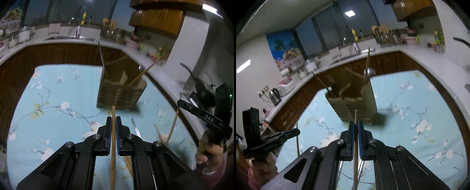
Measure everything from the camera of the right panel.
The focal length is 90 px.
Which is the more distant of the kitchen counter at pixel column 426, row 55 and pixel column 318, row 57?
pixel column 318, row 57
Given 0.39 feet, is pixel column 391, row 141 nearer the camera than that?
no
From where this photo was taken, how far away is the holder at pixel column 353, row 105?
0.9 feet
